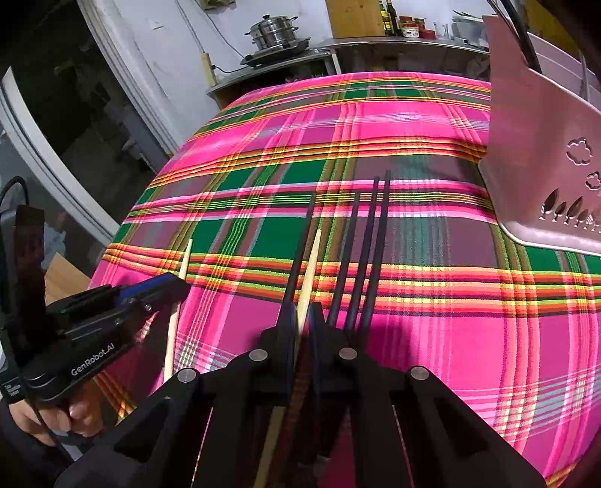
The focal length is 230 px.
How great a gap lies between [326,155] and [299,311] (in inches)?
6.02

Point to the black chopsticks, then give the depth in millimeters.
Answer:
[366,247], 141 millimeters

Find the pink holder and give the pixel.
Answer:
(541,150)

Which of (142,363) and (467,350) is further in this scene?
(142,363)

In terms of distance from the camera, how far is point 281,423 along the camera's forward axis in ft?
0.32

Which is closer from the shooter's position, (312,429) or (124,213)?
(312,429)

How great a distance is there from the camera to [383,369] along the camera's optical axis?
7.3 cm

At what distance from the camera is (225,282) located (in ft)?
0.53

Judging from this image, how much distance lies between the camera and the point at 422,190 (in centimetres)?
15.2

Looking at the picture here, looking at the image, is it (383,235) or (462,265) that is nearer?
(462,265)

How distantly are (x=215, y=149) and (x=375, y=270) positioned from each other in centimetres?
29.8

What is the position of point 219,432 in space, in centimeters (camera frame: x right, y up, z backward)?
(-2.1, -4.7, -4.4)

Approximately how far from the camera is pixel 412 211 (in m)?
0.14

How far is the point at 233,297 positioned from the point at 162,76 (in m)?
1.27

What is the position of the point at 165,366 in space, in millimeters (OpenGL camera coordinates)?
(-100, -85, -136)

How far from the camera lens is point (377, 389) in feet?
0.20

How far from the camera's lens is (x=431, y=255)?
0.12 metres

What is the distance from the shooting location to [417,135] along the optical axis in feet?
0.62

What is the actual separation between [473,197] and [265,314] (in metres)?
0.17
